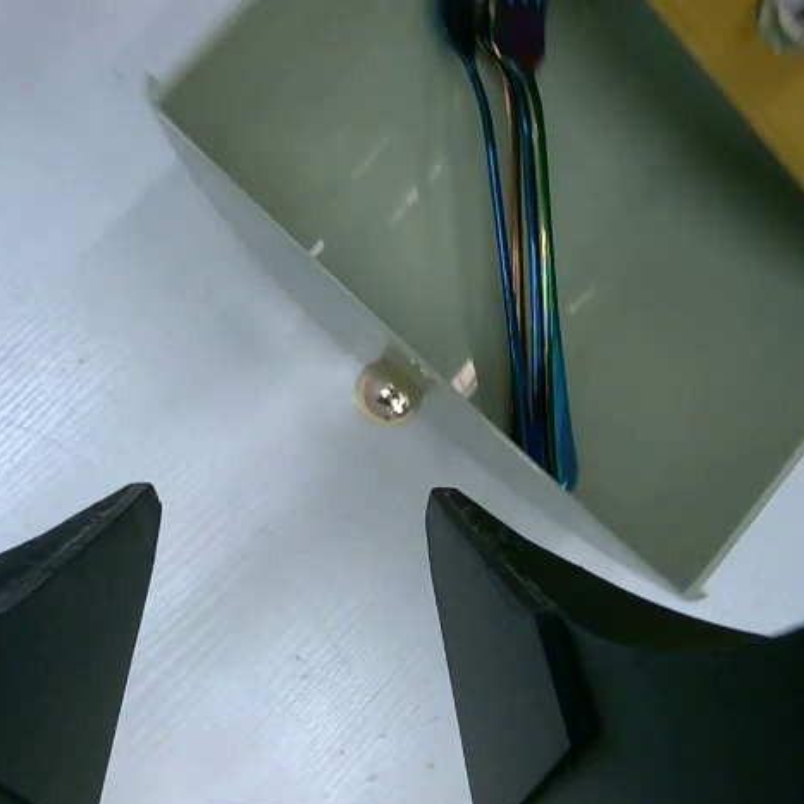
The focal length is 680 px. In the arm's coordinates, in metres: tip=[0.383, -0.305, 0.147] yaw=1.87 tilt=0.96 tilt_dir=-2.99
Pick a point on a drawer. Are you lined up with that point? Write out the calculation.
Drawer: at (321, 116)
Where the gripper would land if lowered vertically: (240, 483)
Offset right in the picture ≈ 0.029 m
Offset up in the picture ≈ 0.147 m
Picture right, in the arm's axes = (cos(yaw), sin(yaw)) = (cos(1.87), sin(1.87)) = (-0.295, 0.956)
Picture up, in the arm's axes = (-sin(yaw), cos(yaw)) = (-0.956, -0.295)
Move = offset right * picture right + offset up * picture up = 0.029 * (-0.295, 0.956) + 0.147 * (-0.956, -0.295) = (-0.149, -0.016) m
Target = tip + move = (0.383, -0.305) + (-0.149, -0.016) = (0.234, -0.321) m
Distance to move = sqrt((-0.149)^2 + (-0.016)^2) = 0.150 m
Lined up (within 0.02 m)? 0.150 >= 0.02, so no
